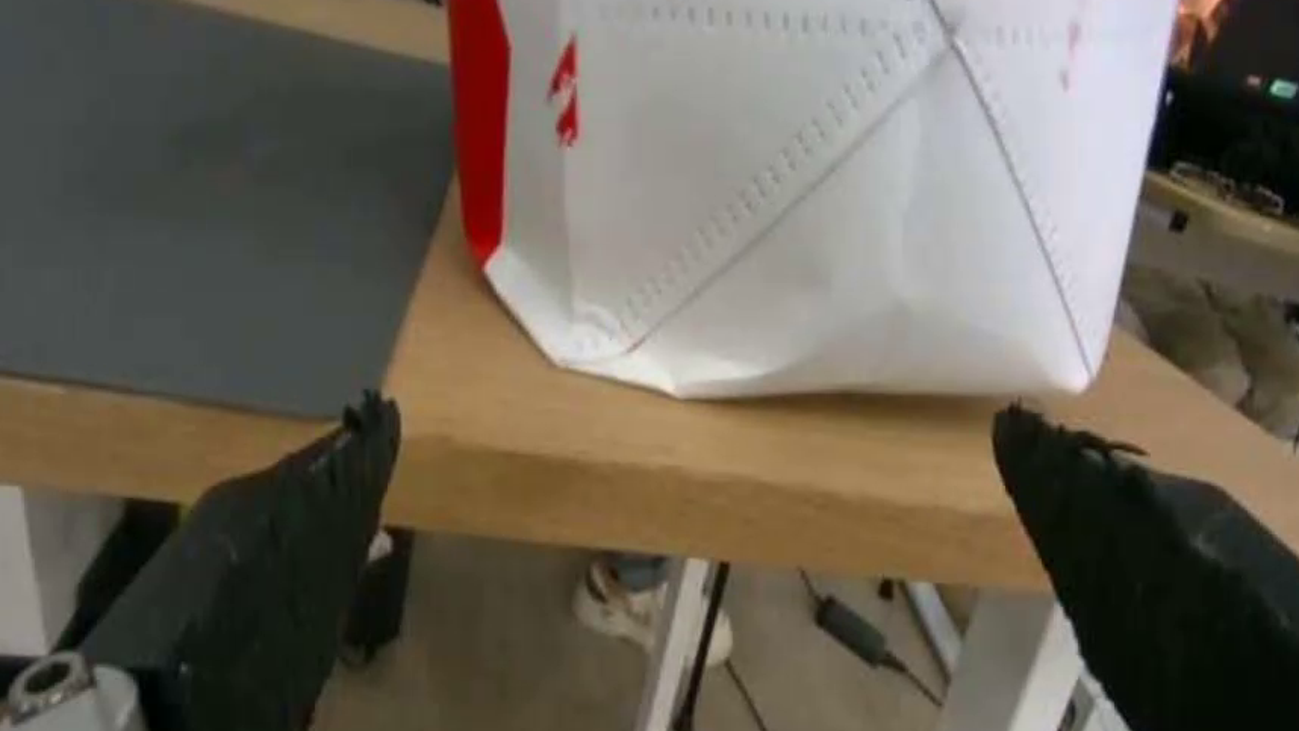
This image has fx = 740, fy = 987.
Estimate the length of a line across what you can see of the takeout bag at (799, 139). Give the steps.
Physical size ≈ 21.6 cm
Edge pixels: (456, 139), (1149, 139)
Apparent size = 1149 - 456 = 693 px
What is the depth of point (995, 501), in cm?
21.0
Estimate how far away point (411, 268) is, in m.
0.256
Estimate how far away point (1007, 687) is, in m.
0.359
